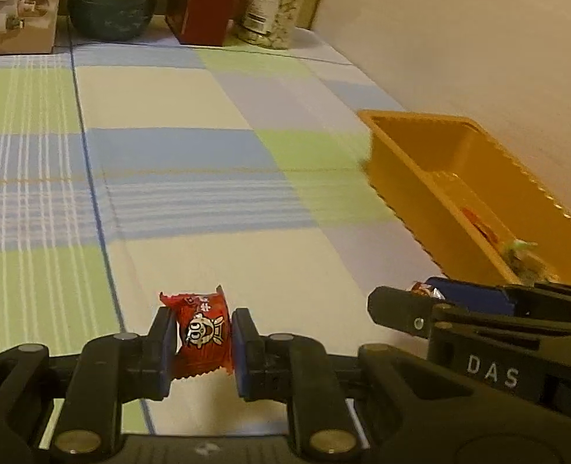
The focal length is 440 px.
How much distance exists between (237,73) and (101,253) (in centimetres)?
35.1

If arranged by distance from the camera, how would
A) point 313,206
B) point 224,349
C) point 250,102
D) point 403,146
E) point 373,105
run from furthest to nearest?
point 373,105, point 250,102, point 403,146, point 313,206, point 224,349

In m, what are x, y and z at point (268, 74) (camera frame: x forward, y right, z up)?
(0.565, -0.019, 0.212)

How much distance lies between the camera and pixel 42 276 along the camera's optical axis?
0.243 meters

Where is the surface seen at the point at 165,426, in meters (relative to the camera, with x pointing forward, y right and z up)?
(0.206, -0.059, -0.102)

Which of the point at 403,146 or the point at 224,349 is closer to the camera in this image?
the point at 224,349

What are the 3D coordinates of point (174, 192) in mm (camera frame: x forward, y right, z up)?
(339, -88, 32)

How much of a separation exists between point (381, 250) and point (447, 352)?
0.719 feet

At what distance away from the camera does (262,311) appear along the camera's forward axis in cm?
28.3

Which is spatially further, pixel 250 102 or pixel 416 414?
pixel 250 102

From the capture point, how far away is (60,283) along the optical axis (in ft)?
0.802

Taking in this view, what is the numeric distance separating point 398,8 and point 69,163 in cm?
54.3

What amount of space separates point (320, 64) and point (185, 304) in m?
0.592

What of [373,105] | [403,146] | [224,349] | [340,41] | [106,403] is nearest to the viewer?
[106,403]

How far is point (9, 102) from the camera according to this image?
1.173ft

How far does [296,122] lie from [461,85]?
248 millimetres

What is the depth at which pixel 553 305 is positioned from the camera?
0.181 metres

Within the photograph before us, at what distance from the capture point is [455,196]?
478mm

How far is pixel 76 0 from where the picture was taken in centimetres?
46.3

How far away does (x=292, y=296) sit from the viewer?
298 mm

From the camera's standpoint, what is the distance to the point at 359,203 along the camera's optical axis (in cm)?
40.5

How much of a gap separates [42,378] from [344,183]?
14.45 inches
